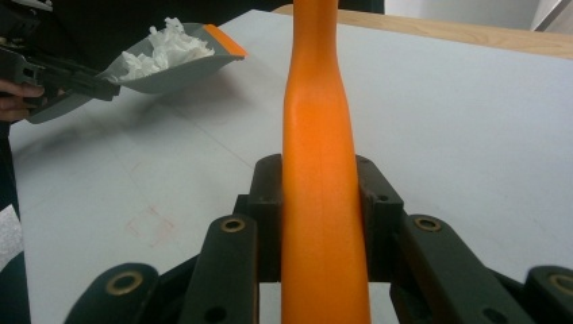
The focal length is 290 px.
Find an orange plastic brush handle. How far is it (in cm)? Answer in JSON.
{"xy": [323, 276], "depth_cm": 7.3}
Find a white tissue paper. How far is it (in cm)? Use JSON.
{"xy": [177, 47], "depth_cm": 34.7}
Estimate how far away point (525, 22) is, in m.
1.382
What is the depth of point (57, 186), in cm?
32.2
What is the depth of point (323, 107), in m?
0.097
